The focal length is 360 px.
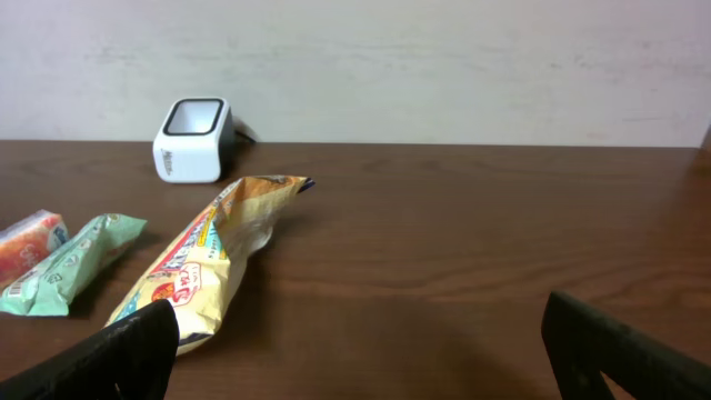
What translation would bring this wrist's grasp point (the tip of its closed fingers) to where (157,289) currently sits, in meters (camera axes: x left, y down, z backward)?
(0.129, 0.025, -0.143)

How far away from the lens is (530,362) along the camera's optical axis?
267 mm

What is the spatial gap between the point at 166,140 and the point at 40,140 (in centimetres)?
35.8

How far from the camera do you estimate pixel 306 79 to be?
553 millimetres

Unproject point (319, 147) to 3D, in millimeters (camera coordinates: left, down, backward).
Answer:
(55, -86, -608)

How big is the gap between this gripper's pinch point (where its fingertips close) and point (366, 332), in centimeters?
21.0

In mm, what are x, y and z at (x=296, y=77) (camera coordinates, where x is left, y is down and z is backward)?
(86, -186, -552)

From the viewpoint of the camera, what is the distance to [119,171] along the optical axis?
54.1 centimetres

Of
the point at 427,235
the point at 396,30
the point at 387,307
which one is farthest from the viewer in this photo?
the point at 396,30

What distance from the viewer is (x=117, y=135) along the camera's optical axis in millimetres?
612

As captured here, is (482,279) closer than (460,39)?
Yes

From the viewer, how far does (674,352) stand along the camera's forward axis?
64 mm

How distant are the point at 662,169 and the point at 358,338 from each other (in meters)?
0.547

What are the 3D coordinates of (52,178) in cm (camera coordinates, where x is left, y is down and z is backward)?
(43.9, -3.0, -52.3)

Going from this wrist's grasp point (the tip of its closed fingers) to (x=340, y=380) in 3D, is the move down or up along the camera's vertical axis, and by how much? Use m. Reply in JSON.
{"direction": "down", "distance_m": 0.095}

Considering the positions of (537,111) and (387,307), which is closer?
(387,307)

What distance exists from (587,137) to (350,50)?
0.413 m

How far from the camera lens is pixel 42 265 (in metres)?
0.304

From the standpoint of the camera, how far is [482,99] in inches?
22.14

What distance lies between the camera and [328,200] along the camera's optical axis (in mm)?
465

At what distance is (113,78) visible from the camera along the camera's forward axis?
1.834 feet

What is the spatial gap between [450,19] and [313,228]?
35.0 cm

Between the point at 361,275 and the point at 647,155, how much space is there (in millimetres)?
547

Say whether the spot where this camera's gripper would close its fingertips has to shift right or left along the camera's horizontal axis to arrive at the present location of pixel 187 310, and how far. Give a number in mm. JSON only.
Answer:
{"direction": "left", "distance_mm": 101}

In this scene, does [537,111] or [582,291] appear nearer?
[582,291]

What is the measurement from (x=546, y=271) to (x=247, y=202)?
291 mm

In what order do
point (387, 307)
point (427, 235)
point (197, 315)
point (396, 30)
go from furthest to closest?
point (396, 30) > point (427, 235) > point (387, 307) > point (197, 315)
